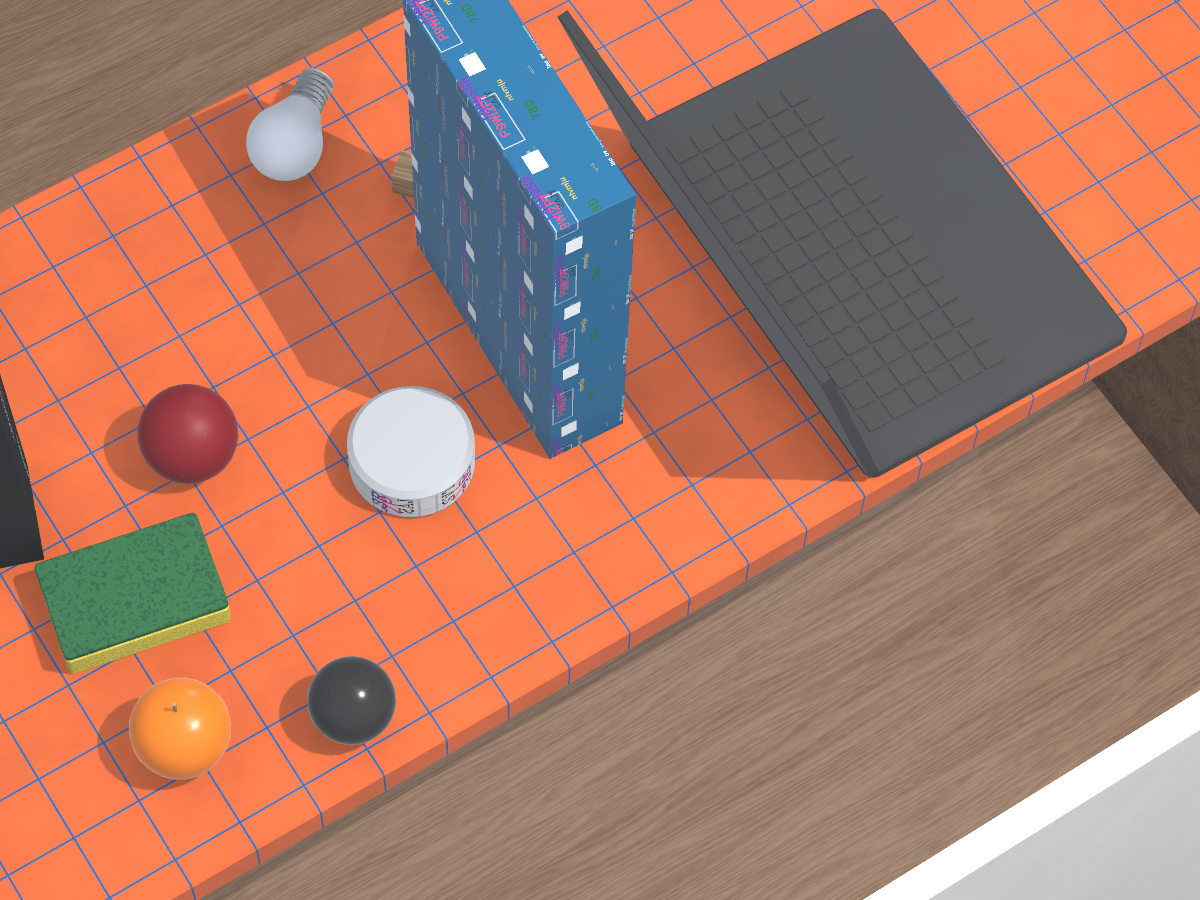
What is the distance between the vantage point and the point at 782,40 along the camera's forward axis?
7.708ft

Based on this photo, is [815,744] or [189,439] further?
[815,744]

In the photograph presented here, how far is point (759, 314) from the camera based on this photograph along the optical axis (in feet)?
7.031

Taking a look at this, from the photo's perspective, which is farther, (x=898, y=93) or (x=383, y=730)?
(x=898, y=93)

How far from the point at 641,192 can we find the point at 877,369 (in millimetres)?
218

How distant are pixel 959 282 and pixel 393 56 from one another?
1.447 feet

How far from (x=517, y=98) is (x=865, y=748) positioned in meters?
1.065

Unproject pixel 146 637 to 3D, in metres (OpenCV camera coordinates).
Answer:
(-0.294, 0.122, 2.102)

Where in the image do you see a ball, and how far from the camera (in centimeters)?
[351, 700], 204.8 centimeters

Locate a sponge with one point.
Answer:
(133,592)

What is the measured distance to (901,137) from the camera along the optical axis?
229.9 centimetres

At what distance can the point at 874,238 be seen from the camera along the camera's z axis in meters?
2.260

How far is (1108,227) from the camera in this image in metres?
2.283

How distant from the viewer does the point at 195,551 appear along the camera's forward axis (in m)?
2.122

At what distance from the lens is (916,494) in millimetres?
2992

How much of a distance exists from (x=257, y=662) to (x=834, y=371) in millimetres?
439

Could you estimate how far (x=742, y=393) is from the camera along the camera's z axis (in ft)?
7.271

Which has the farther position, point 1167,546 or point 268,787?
point 1167,546

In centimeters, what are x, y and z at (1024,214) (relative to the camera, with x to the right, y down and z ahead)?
(29.8, -16.5, 227.2)
